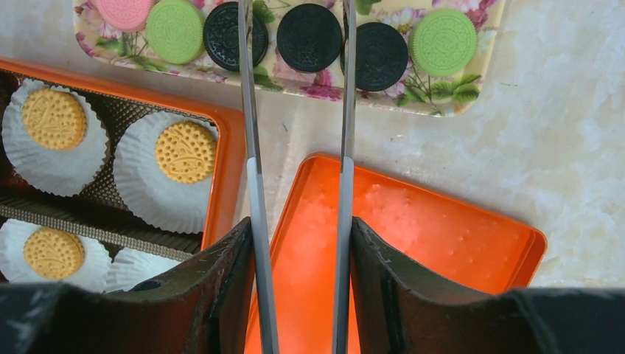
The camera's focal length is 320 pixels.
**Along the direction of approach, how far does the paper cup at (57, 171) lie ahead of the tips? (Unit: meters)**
0.094 m from the fingertips.

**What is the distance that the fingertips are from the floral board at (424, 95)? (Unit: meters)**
Distance is 0.149 m.

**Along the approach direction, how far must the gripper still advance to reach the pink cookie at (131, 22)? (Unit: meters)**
That'd be 0.158 m.

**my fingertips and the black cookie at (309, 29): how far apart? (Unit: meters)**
I'd put it at 0.143 m.

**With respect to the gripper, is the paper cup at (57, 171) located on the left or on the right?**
Should be left.

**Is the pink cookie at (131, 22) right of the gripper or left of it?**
Left!

